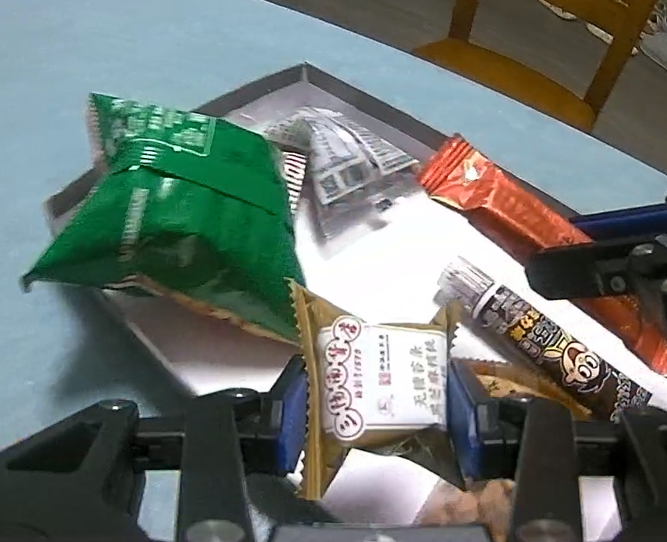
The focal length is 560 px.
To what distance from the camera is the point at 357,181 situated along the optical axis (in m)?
0.29

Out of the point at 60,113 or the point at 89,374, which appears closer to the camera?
the point at 89,374

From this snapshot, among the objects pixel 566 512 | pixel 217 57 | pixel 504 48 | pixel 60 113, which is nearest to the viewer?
pixel 566 512

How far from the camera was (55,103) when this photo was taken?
0.37m

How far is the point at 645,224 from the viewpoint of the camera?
0.18 meters

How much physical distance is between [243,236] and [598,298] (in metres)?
0.14

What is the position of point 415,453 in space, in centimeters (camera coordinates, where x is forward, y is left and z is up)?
(14.3, -2.1, -4.9)

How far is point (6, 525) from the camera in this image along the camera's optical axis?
5.5cm

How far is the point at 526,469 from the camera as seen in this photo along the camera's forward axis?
0.250 ft

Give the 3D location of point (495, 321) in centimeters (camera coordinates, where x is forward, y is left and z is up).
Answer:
(25.5, -7.5, -2.4)

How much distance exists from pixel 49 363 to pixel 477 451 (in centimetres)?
22.0

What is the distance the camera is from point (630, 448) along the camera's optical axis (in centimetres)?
7.7

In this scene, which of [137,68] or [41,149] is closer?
[41,149]

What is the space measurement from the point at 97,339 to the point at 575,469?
9.32 inches

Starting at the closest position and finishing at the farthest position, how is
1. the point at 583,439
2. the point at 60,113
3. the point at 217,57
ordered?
1. the point at 583,439
2. the point at 60,113
3. the point at 217,57

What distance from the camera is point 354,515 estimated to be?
8.24 inches

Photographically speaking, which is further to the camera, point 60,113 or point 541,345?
point 60,113

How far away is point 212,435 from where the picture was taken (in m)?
0.09

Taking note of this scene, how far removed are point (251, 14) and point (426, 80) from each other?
0.586ft

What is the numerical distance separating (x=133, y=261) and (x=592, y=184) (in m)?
0.29

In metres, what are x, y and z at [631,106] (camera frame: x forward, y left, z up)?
(1.836, -1.122, 0.608)

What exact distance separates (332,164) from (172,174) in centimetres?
10.5

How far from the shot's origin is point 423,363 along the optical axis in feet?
0.47
